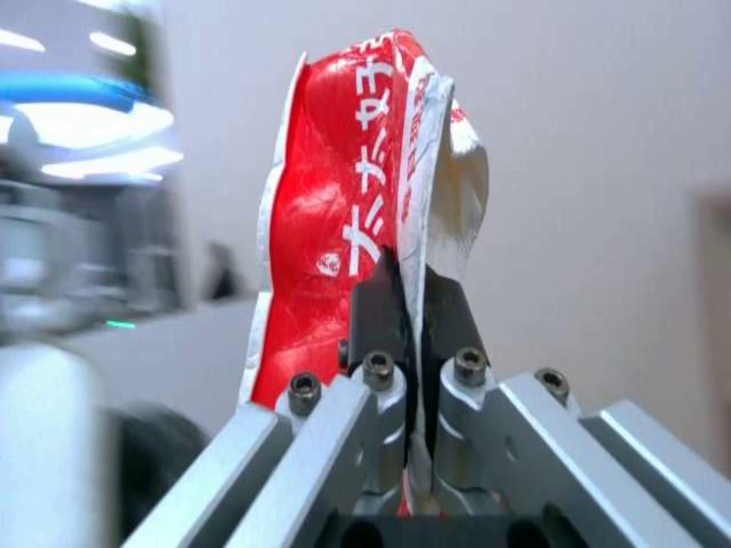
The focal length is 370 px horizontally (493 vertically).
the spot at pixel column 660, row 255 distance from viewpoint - 621 mm.
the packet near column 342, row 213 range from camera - 159 mm.
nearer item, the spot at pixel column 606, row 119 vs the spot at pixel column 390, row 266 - The spot at pixel column 390, row 266.
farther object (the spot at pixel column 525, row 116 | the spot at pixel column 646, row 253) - The spot at pixel column 525, row 116.
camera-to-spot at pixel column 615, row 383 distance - 693 mm.
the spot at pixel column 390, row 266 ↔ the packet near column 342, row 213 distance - 37 mm.
